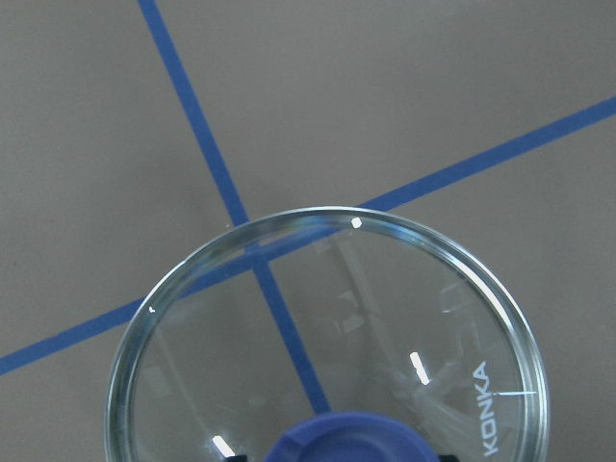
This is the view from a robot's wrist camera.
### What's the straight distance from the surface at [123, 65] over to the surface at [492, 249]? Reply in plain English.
roughly 0.249 m

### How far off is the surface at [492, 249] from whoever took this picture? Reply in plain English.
Approximately 0.264 m.

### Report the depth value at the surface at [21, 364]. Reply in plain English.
The camera is 0.275 m from the surface at [21, 364].

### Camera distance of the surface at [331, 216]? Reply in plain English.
It's 0.204 m away.

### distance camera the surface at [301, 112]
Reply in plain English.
The camera is 0.270 m from the surface at [301, 112].

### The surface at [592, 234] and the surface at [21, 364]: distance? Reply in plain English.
Best guess: 0.353 m.

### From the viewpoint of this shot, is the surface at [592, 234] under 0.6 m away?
yes

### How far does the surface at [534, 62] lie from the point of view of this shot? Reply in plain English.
0.264 m from the camera.

